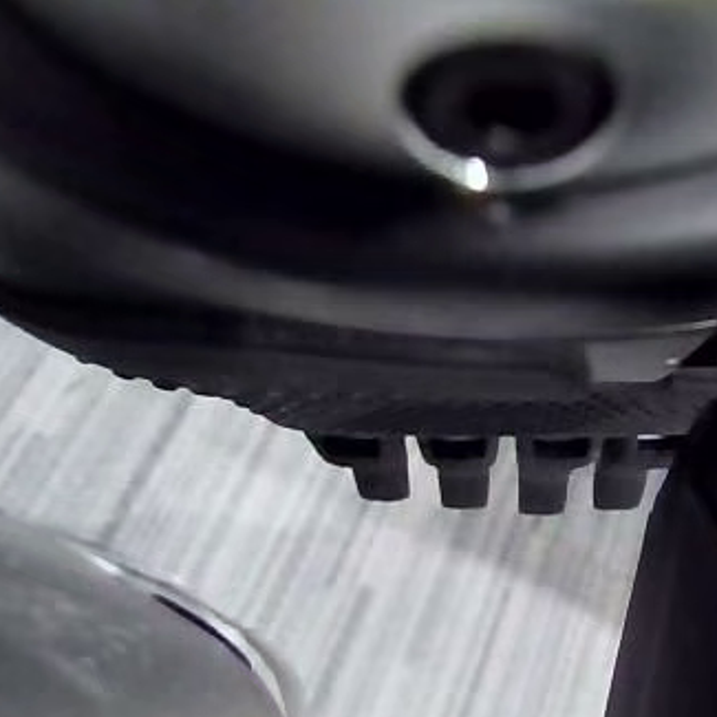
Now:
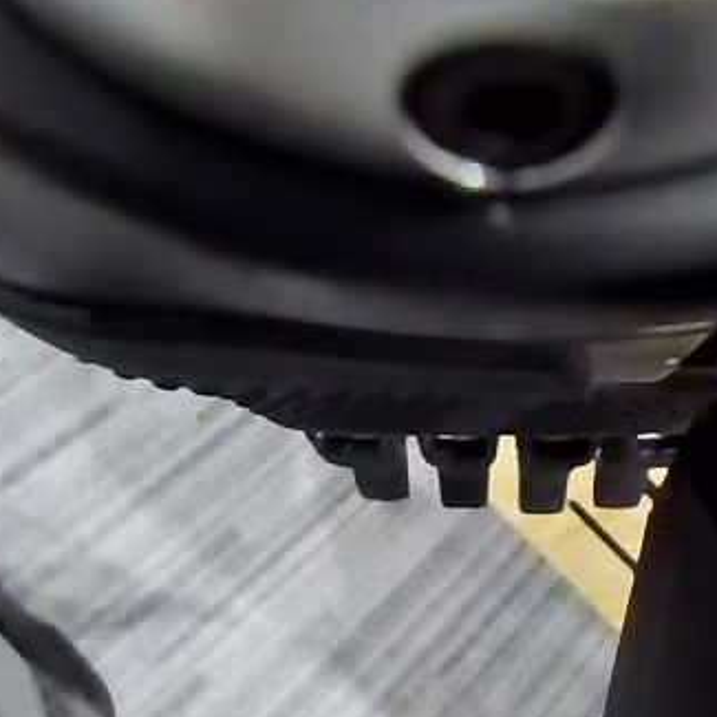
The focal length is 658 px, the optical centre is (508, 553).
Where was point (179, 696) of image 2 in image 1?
[360, 607]
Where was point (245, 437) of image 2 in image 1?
hidden
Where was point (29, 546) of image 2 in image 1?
[190, 527]
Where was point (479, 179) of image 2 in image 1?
moved
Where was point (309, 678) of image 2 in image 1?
[451, 559]
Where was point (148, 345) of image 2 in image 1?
on the gripper
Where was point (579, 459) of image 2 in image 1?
on the gripper
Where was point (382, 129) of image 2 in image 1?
on the gripper
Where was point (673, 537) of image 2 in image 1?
on the gripper
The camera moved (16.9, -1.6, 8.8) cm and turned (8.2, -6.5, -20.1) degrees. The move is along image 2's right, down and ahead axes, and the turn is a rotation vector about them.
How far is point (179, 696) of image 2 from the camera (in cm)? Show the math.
In image 1: (360, 607)
Lens distortion: small
With the camera's turn undone = (360, 607) rotated by (-8.2, 6.5, 20.1) degrees = (408, 658)
Disparity in x = 408 - 179 = 229 px
Pixels from centre = 408 - 508 = -100 px
Depth = (focal length × move right - pixels from centre × move ahead) / disparity = (658 × 16.9 - (-100) × 8.8) / 229 = (11120.2 - (-880)) / 229 = 12000.2 / 229 = 52.4 cm
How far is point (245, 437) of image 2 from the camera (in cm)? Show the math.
In image 1: hidden, so can't triangulate
Depth by eye ≈ 55.6 cm
